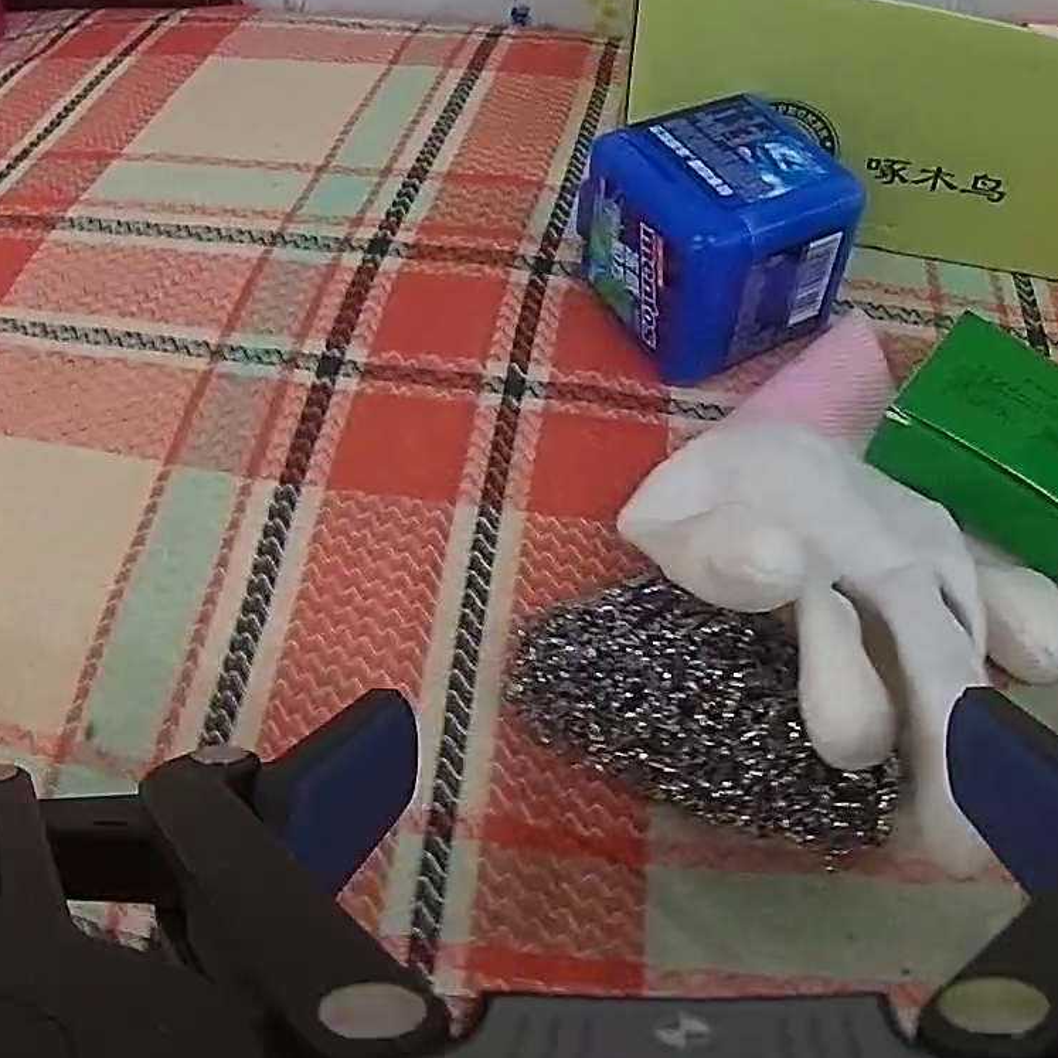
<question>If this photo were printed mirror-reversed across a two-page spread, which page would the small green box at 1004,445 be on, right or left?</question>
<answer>left</answer>
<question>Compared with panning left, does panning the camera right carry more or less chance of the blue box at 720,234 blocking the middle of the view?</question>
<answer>more</answer>
